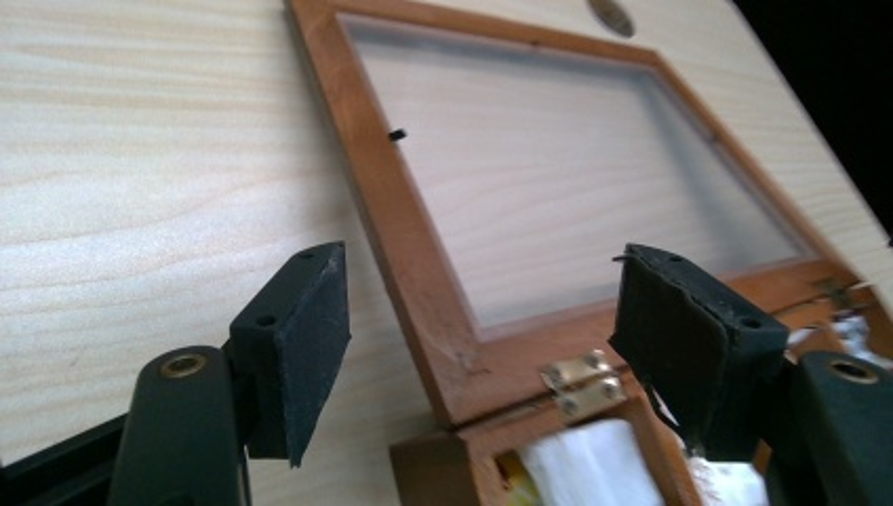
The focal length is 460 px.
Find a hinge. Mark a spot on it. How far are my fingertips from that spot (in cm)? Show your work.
Where the fingertips would meet: at (485, 283), depth ≈ 11.4 cm
Hinge: at (582, 378), depth ≈ 13.1 cm
Forward = object depth - fingertip depth = 13.1 - 11.4 = 1.7 cm
Right of the fingertips ≈ 2.9 cm
Down from the fingertips ≈ 2.8 cm
Total distance = sqrt(forward^2 + right^2 + down^2) = sqrt(1.7^2 + 2.9^2 + 2.8^2) = 4.4 cm
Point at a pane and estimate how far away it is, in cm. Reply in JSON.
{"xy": [565, 163], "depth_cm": 25.1}
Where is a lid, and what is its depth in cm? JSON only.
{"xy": [540, 152], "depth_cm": 24.5}
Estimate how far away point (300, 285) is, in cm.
7.8
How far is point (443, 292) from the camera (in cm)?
13.1
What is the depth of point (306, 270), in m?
0.08
